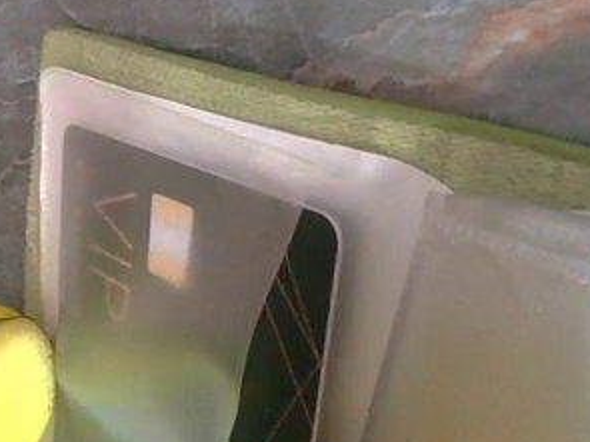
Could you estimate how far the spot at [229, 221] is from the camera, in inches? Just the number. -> 3.8
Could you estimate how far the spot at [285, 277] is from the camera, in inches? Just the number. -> 3.6
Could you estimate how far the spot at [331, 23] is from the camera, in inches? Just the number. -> 3.7
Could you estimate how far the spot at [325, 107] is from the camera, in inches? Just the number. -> 3.6
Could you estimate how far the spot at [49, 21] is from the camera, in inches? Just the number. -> 4.9
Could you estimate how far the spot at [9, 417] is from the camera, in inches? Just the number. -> 4.6
